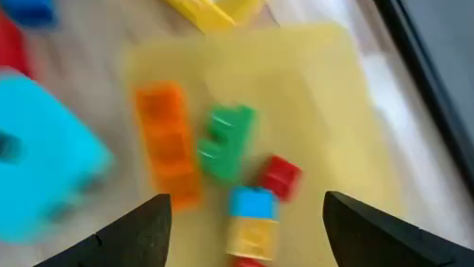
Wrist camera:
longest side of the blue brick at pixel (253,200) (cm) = 3.5
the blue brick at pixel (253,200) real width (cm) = 2.3
